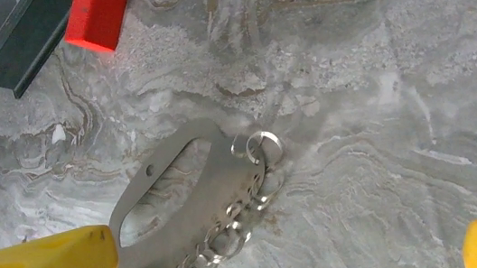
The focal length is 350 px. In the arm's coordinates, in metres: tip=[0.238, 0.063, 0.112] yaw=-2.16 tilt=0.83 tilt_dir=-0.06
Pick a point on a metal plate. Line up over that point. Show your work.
Metal plate: at (228, 178)
Spot straight below the gripper: (384, 217)
Gap right in the picture ≈ -0.097 m
Gap up in the picture ≈ 0.023 m
Picture right, in the arm's axes = (cos(yaw), sin(yaw)) = (cos(-2.16), sin(-2.16)) = (-0.556, -0.831)
Picture up, in the arm's axes = (-sin(yaw), cos(yaw)) = (0.831, -0.556)
Move = gap right × picture right + gap up × picture up = -0.097 × (-0.556, -0.831) + 0.023 × (0.831, -0.556) = (0.073, 0.068) m
Target = tip + move = (0.238, 0.063) + (0.073, 0.068) = (0.311, 0.131) m
Distance to move = √(0.073² + 0.068²) = 0.100 m
Lined up before the move (within 0.02 m)? 0.100 ≥ 0.02, so no
